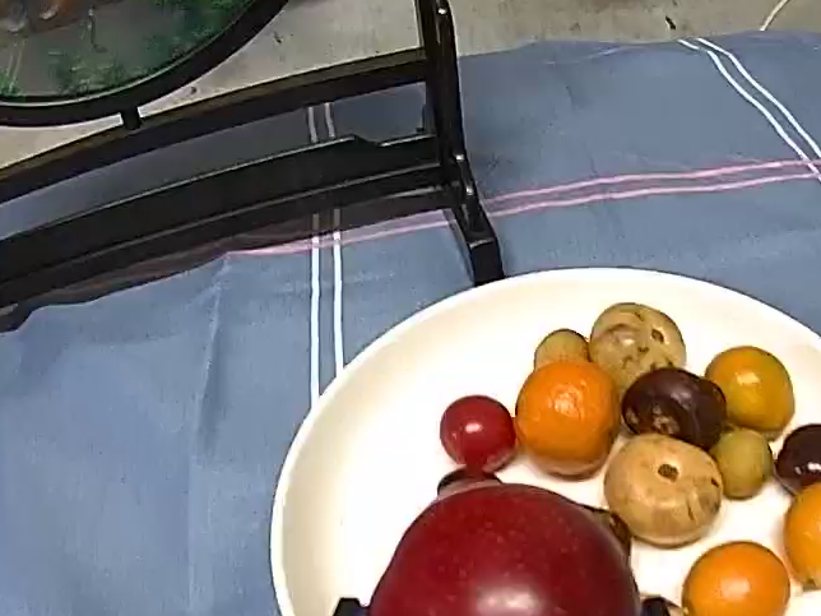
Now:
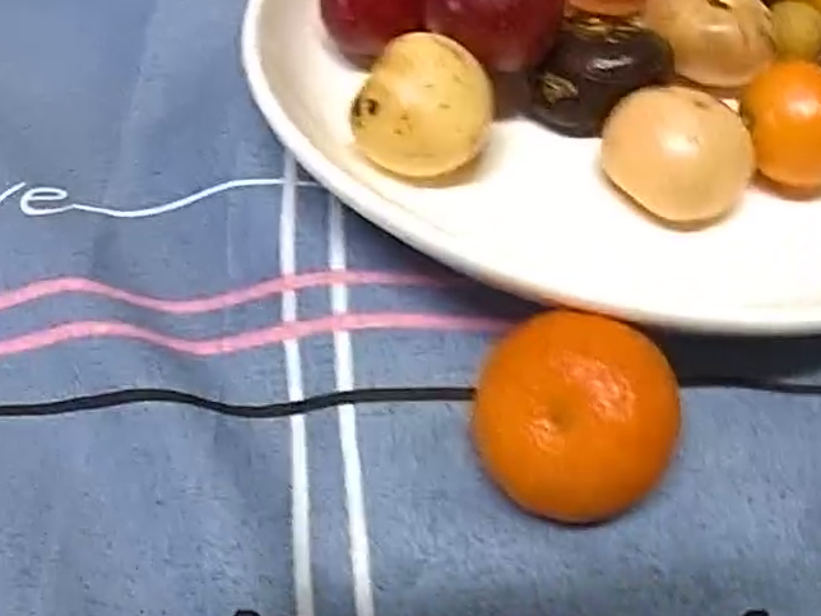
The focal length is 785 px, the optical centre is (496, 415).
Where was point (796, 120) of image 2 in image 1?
[730, 602]
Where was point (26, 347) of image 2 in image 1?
out of view
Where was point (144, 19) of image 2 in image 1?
[183, 485]
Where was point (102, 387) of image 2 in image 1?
out of view
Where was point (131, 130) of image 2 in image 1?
out of view
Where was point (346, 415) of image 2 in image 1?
out of view
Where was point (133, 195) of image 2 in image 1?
out of view
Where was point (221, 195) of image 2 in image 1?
out of view
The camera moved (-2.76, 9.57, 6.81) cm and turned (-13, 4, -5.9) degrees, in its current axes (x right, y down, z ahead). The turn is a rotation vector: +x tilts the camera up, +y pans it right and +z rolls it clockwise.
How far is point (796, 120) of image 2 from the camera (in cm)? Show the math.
In image 1: (730, 602)
Lens distortion: too large to triangulate
Estimated depth ≈ 19.8 cm
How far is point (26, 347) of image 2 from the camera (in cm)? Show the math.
In image 1: out of view, so can't triangulate
Estimated depth ≈ 18.8 cm
